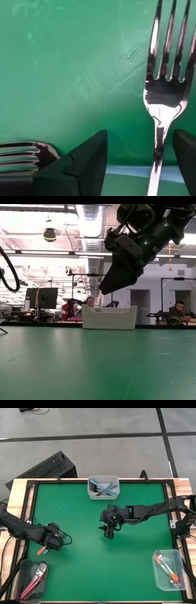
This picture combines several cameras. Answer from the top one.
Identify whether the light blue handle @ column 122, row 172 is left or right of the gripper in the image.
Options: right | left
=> left
